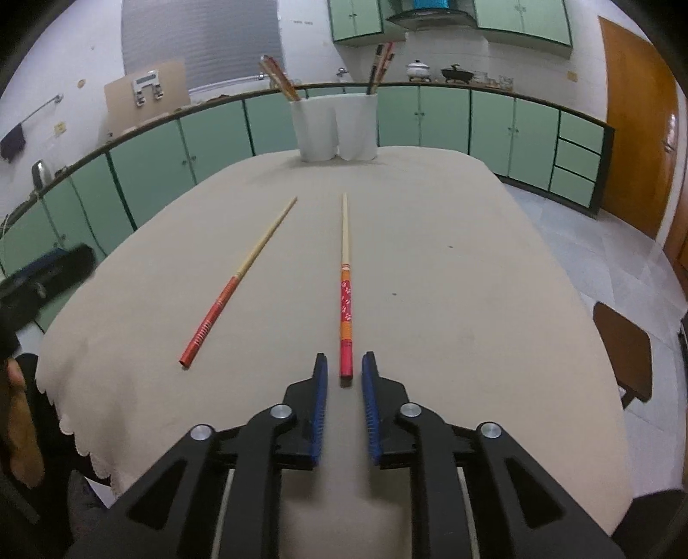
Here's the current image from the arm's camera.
Query: I need to know which of the spot at (476, 171) and the spot at (193, 297) is farther from the camera.
Result: the spot at (476, 171)
Query: is the spot at (289, 401) more distant from the lens than the spot at (533, 298)
Answer yes or no.
Result: no
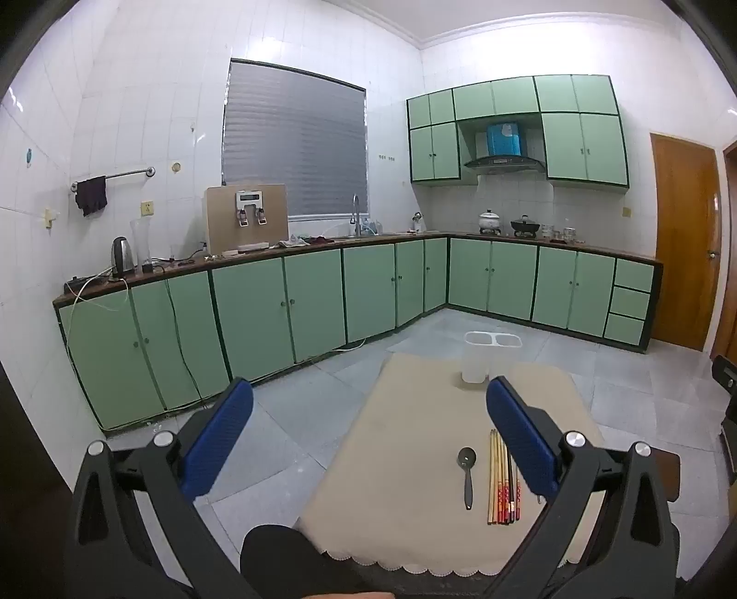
Query: I need to know which of the spot at (178, 287) and the spot at (574, 181) is farther from the camera.
Result: the spot at (574, 181)
Query: is the spot at (261, 379) more distant from the lens than the spot at (377, 240)
Answer yes or no.
Result: no
